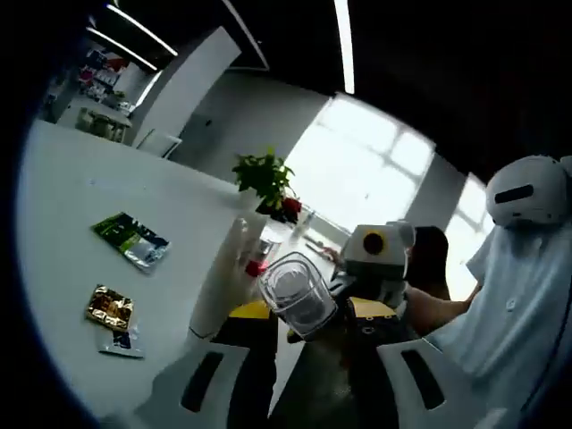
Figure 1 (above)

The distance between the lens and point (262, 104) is 248 cm.
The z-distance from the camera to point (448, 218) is 220 cm.
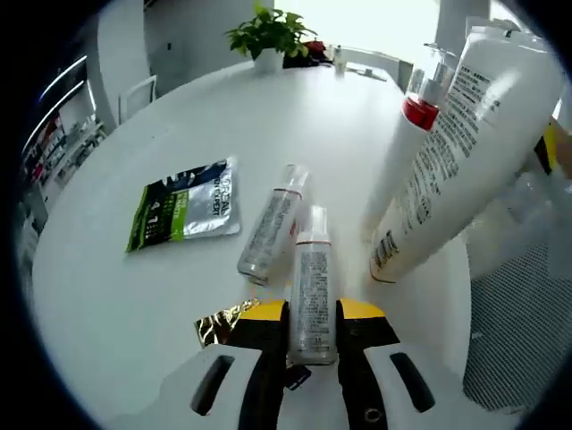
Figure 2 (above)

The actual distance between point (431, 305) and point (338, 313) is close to 11 cm.
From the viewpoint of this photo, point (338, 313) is 9 cm away.
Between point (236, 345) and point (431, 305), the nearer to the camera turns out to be point (236, 345).
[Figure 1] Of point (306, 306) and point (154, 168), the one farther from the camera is point (154, 168).
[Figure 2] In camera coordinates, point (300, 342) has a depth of 9 cm.
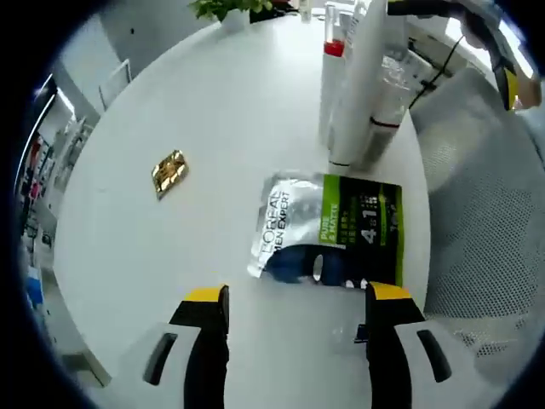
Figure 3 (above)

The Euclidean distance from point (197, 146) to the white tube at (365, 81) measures 23 cm.
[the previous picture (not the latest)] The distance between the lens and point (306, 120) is 32 cm.
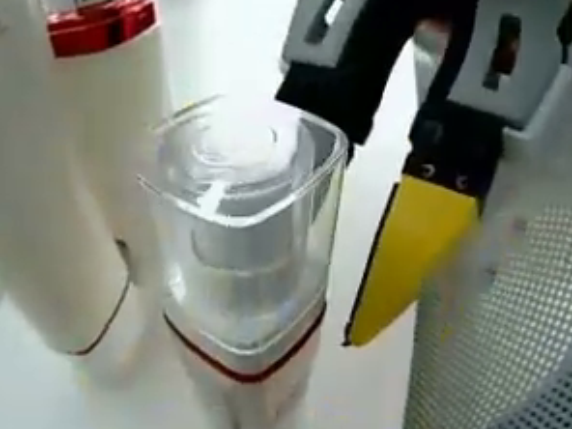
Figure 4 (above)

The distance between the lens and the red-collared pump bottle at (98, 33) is 10 cm.
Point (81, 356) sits 13 cm from the camera.
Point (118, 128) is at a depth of 12 cm.
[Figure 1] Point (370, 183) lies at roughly 239 cm from the camera.
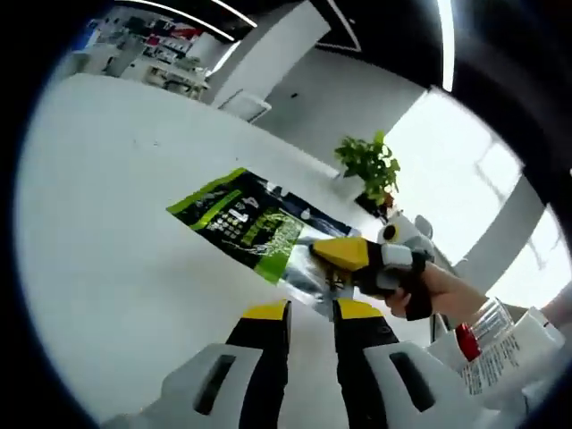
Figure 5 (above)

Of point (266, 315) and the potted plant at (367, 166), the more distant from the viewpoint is the potted plant at (367, 166).
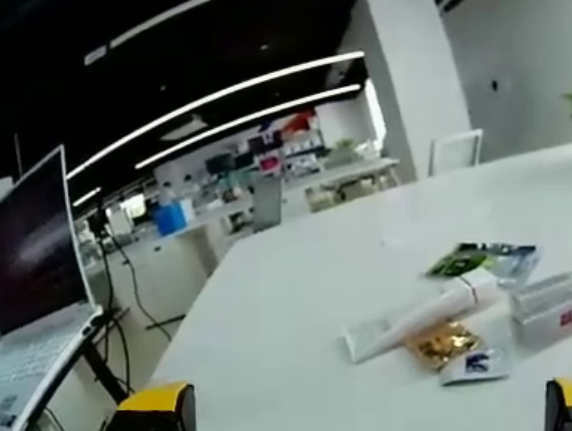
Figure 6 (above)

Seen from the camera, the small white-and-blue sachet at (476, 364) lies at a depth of 22 cm.
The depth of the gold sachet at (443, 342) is 27 cm.
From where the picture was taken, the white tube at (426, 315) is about 30 cm away.
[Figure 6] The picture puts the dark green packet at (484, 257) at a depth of 39 cm.
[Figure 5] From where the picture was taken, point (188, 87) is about 212 cm away.
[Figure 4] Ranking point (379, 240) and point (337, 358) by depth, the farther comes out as point (337, 358).
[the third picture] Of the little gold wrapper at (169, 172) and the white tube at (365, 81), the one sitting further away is the little gold wrapper.
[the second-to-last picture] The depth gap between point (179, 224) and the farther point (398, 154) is 186 cm.
